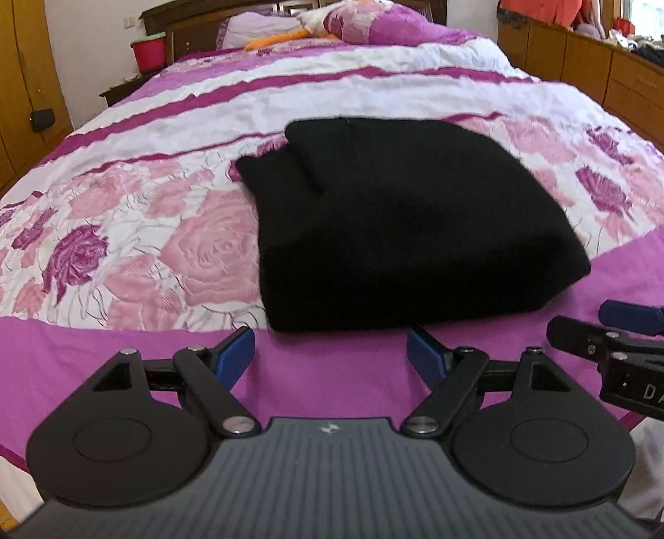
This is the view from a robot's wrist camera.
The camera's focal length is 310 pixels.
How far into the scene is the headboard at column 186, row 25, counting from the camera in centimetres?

143.6

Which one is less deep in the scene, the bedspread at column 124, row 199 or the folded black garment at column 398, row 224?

folded black garment

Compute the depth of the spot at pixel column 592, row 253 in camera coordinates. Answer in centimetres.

19.5

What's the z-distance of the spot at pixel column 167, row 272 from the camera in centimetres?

20.7

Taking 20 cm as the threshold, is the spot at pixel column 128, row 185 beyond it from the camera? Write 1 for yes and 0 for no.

1

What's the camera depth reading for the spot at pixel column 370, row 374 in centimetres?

15.5

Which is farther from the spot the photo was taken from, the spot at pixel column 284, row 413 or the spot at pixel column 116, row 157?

spot at pixel column 116, row 157

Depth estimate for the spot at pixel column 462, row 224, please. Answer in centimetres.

15.1

